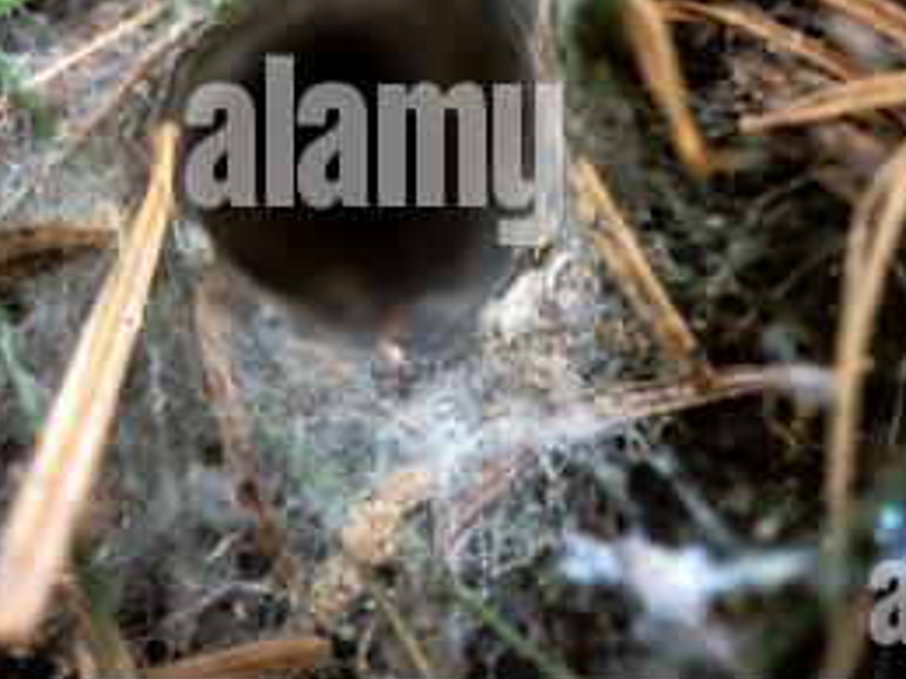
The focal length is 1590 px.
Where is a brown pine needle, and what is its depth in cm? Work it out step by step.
Pixel: (78, 425)
Opposite edges: (1, 642), (176, 131)
Size in pixels = √((176 − 1)² + (642 − 131)²) = 540 px
Actual size ≈ 1.7 cm
Distance from the camera = focal length × actual size ÷ size in pixels = 1590 × 1.7 ÷ 540 = 5.0 cm
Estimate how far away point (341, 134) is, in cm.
7.6
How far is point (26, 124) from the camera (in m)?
0.057
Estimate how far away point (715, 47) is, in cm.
5.5
